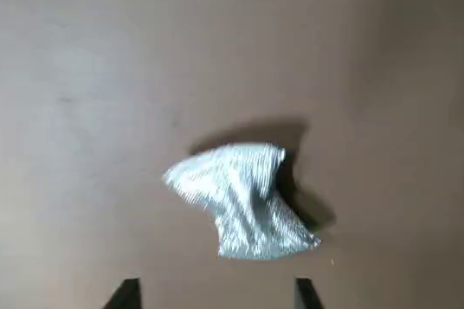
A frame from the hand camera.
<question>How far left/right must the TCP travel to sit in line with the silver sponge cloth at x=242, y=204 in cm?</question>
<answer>1.1cm to the right.</answer>
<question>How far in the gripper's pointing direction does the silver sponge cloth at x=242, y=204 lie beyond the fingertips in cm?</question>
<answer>11.4cm.</answer>
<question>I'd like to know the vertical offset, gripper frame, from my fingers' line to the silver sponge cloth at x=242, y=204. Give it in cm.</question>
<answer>1.4cm up.</answer>
